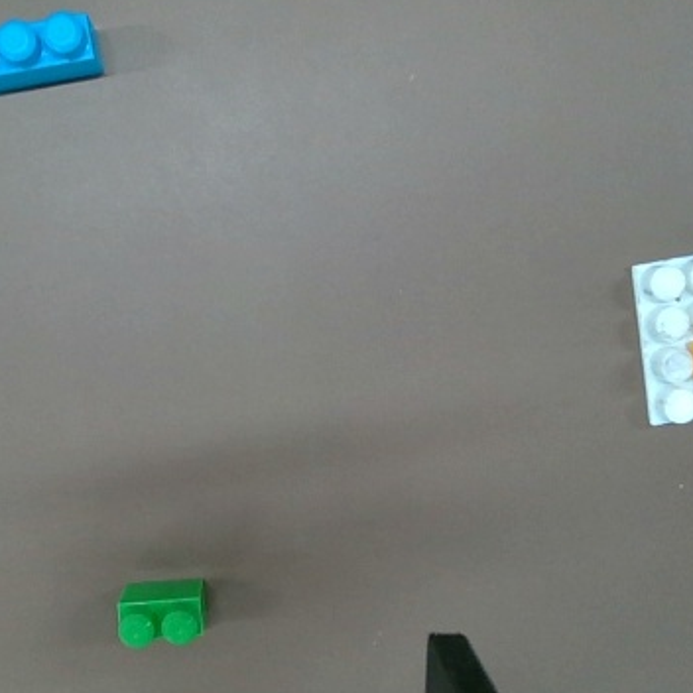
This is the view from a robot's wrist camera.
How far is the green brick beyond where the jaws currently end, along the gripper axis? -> Approximately 0.385 metres.
